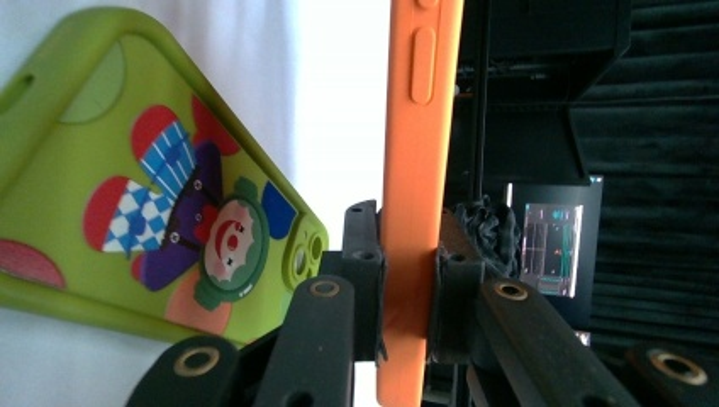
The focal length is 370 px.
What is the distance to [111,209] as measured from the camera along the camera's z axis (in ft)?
0.288

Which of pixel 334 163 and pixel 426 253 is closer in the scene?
pixel 426 253

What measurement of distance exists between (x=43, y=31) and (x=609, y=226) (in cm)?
277.0

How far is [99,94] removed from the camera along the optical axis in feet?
0.273

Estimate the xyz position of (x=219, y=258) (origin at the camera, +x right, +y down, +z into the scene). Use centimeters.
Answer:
(-4.8, 1.9, 12.6)

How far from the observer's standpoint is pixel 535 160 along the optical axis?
131.6cm

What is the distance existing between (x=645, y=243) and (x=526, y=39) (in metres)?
1.914

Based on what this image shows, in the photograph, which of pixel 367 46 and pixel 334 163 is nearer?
pixel 334 163

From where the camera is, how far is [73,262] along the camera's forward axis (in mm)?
80

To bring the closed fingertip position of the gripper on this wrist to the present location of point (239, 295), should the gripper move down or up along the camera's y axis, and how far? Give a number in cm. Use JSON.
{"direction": "down", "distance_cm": 2.8}

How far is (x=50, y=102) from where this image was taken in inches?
2.89

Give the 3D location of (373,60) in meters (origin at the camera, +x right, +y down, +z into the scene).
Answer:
(0.013, -0.127, 0.326)

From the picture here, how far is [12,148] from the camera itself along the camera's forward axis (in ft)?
0.224

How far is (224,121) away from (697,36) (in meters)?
2.836

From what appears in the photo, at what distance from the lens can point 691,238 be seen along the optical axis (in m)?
2.219

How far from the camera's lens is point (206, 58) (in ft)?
0.427

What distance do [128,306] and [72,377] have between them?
0.022 meters

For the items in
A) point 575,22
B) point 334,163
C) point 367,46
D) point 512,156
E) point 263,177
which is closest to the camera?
point 263,177

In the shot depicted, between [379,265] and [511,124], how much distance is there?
1.469 meters

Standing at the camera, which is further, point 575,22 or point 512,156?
point 512,156

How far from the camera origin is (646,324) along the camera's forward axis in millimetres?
2363

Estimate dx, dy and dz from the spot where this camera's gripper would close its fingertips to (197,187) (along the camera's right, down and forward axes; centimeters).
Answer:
(-5.9, -1.2, 0.2)

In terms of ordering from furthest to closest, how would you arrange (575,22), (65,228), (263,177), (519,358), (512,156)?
(512,156), (575,22), (263,177), (65,228), (519,358)

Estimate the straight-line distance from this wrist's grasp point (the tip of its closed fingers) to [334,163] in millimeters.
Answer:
143

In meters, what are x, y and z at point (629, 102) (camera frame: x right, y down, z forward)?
(1.589, -0.592, 2.149)

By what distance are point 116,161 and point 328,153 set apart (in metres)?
0.156

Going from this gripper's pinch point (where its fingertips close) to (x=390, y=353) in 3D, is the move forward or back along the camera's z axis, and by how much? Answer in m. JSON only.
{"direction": "back", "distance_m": 0.026}
